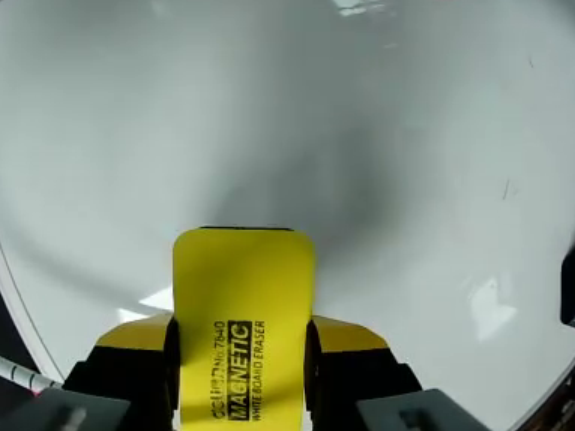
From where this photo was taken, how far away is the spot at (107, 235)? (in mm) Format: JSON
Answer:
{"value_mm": 154}
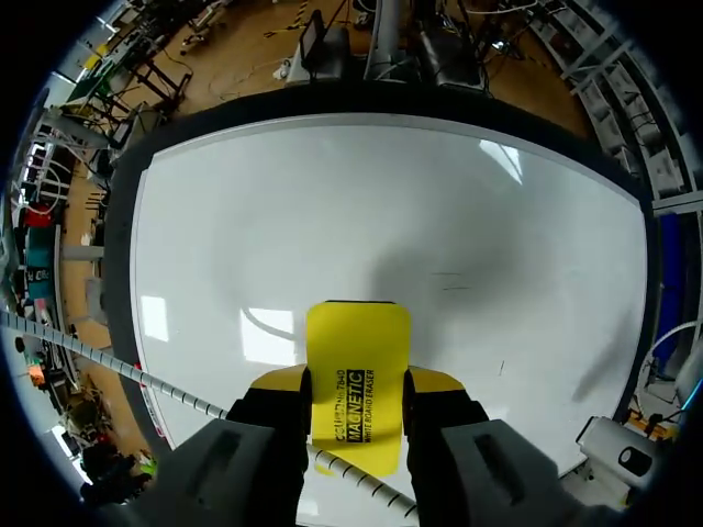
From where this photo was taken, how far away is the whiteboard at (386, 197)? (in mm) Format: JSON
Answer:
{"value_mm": 188}
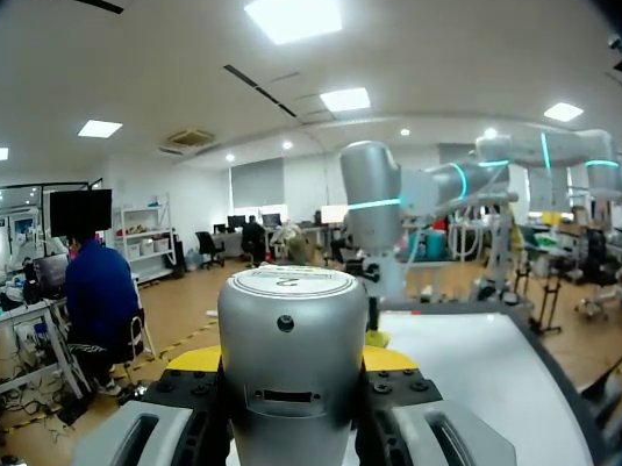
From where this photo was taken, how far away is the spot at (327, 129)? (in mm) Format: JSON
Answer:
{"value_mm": 4023}
